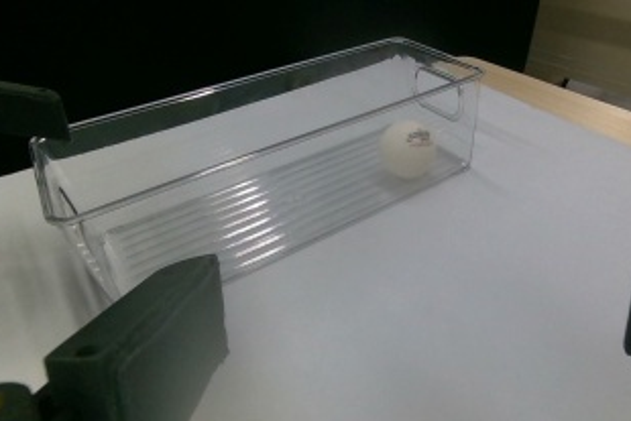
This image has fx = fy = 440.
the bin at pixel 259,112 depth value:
31 cm
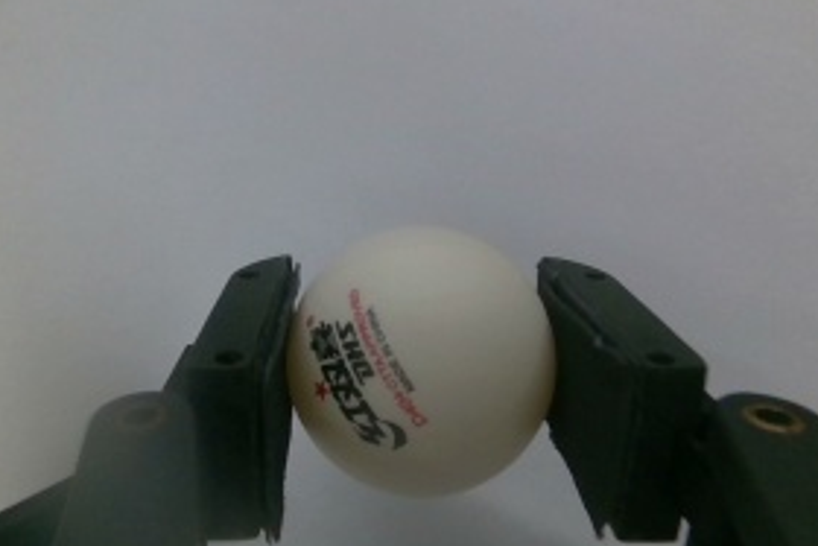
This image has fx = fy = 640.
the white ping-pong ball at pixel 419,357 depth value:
7 cm
